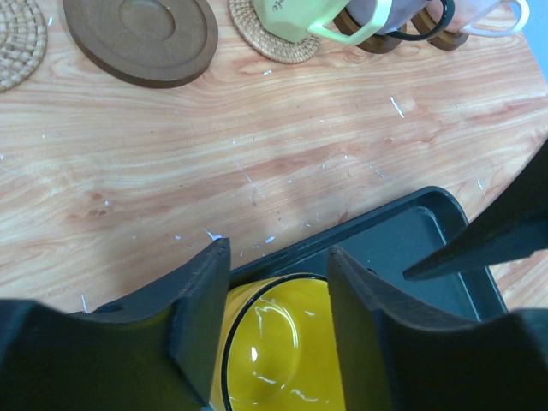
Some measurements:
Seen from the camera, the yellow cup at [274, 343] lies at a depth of 237 mm.
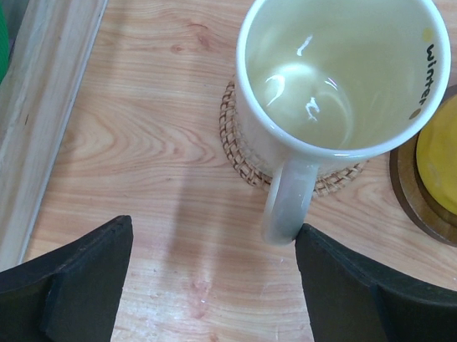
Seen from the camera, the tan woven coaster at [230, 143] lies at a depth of 222 mm.
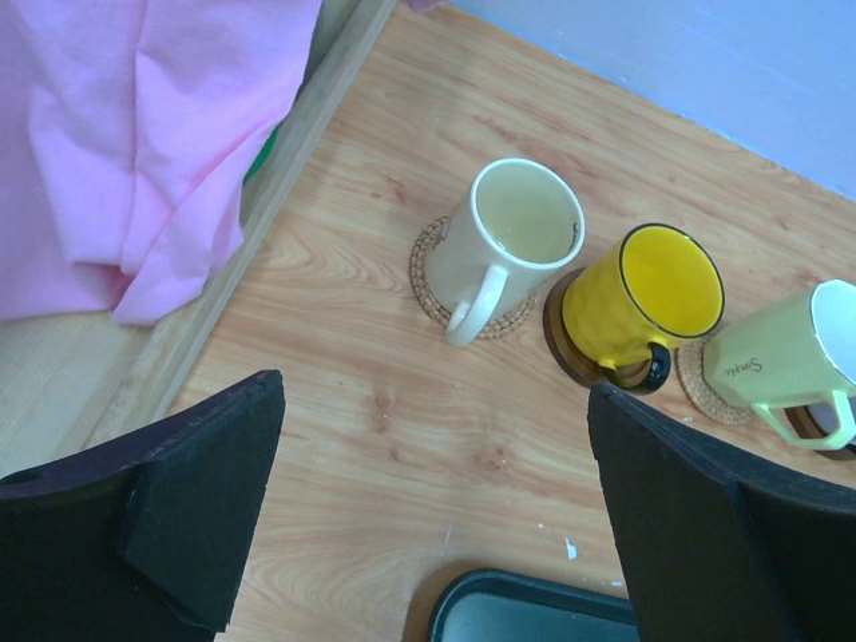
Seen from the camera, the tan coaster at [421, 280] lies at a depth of 402 mm.
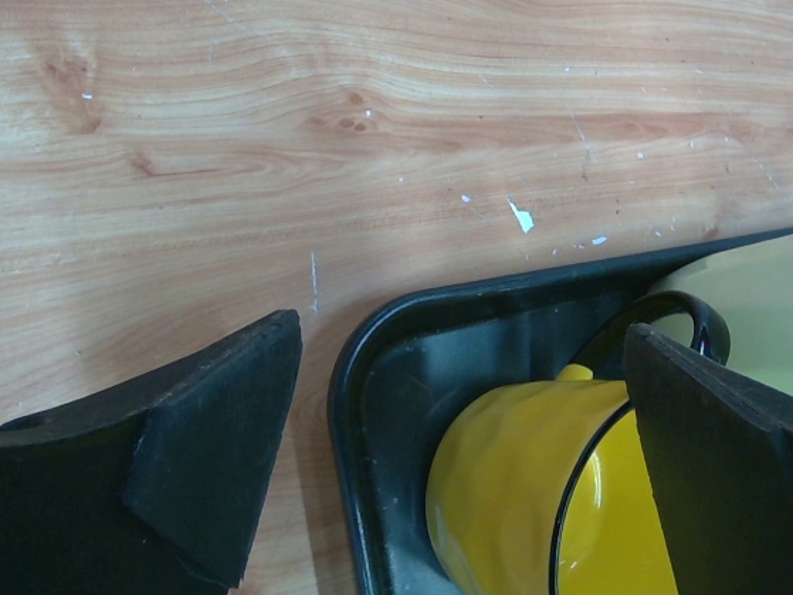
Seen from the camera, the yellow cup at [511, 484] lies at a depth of 150 mm.
